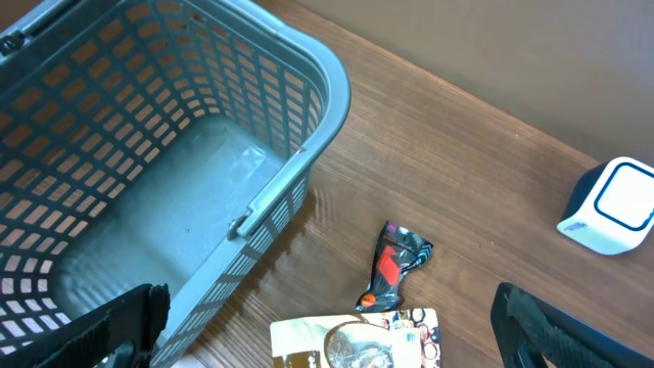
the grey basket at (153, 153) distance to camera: 0.551 meters
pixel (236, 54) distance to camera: 0.382 meters
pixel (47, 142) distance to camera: 0.384 meters
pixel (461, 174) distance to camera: 0.564 meters
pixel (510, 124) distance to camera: 0.598 meters
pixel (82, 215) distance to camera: 0.488 meters
